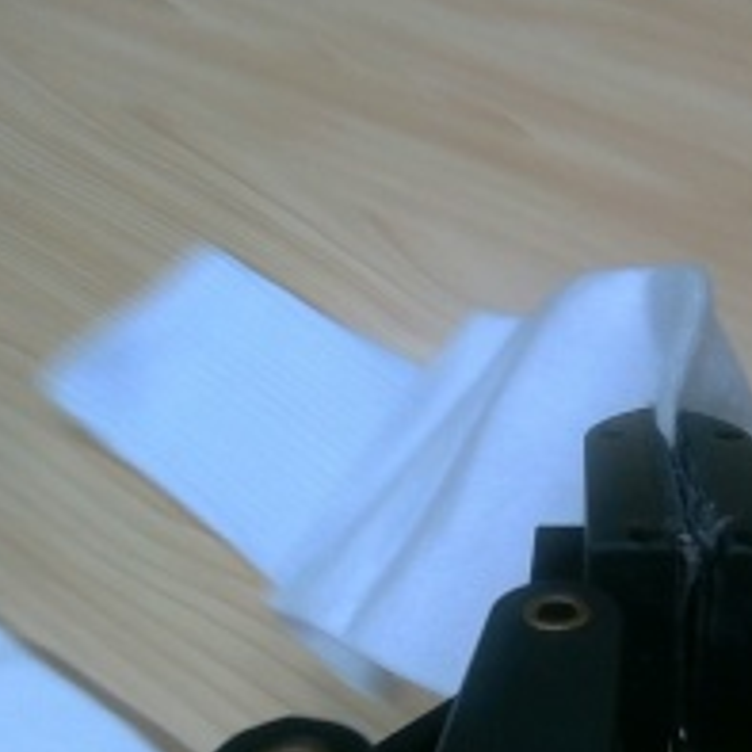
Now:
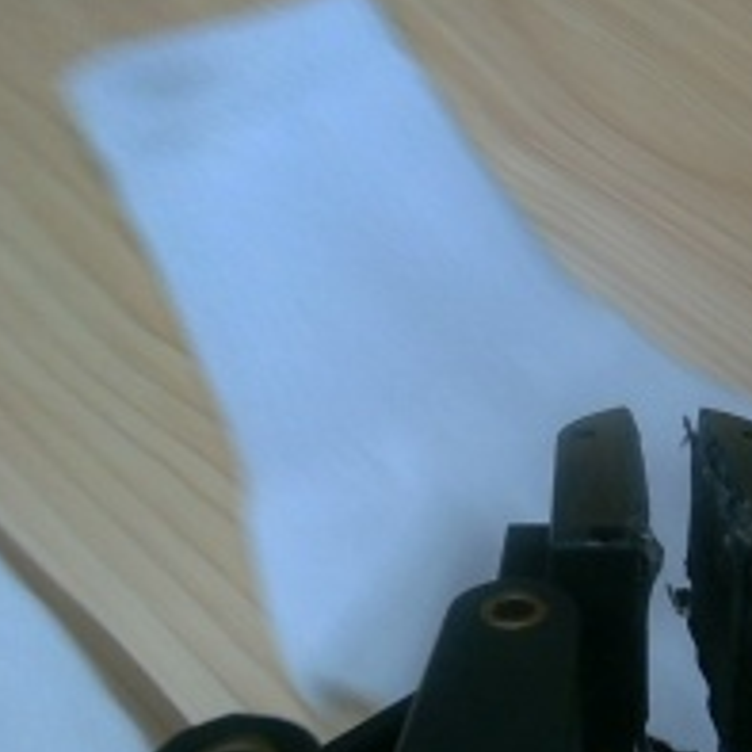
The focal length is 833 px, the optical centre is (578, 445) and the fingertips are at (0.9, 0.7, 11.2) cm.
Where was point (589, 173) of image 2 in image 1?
[447, 337]
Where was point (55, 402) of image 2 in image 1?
[111, 580]
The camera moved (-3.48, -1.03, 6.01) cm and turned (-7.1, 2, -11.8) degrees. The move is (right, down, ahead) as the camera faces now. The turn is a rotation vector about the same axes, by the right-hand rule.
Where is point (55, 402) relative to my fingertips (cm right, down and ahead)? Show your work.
Same point in image 1: (111, 580)
Lens distortion: small
Corrected for the turn = (111, 580) rotated by (7.1, -2, 11.8) degrees = (67, 376)
Parallax in y = 376 − 402 = -26 px
Pixels from centre = 376 − 445 = -69 px
Depth = (focal length × move down − pixels from centre × move ahead) / parallax = (833 × (-1.03) − (-69) × 6.01) / (-26) = (-857.99 − (-414.69)) / (-26) = -443.3 / (-26) = 17.1 cm
Right of the camera = (x − centre x) × depth / focal length = (55 − 578) × 17.1 / 833 = -10.7 cm
Down from the camera = (y − centre y) × depth / focal length = (402 − 445) × 17.1 / 833 = -0.9 cm
From the fingertips = (right, down, depth) − fingertips = (-10.7, -0.9, 17.1) − (0.9, 0.7, 11.2) = (-11.6, -1.6, 5.9) cm
Would closing now pinch that exact spot? no
